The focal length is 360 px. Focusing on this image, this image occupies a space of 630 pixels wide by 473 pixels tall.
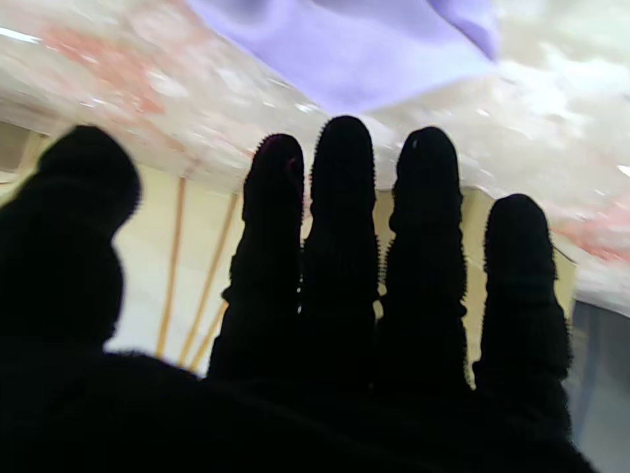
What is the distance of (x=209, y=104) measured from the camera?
224 mm

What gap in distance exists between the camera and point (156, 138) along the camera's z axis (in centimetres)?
31.9

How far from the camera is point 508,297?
104mm

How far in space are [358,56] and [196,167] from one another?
10.69 inches

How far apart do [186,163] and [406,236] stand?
0.328 meters

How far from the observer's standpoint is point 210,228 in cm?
62.9

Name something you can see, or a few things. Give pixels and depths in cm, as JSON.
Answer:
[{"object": "sock", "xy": [356, 52], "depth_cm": 14.1}]

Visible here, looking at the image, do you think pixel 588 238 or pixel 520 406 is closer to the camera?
pixel 520 406

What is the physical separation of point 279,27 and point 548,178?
171mm

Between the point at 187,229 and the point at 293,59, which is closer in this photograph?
the point at 293,59

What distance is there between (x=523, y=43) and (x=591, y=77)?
0.030 meters

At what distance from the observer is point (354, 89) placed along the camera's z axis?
16.5 centimetres

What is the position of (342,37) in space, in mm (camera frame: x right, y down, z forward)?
(11, -76, 135)

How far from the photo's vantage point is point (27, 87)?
293 millimetres

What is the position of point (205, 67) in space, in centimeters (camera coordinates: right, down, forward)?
(-5.7, -8.7, 18.5)

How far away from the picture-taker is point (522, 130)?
165 millimetres

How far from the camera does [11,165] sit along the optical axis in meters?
0.610

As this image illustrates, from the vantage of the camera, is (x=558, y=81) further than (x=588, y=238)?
No
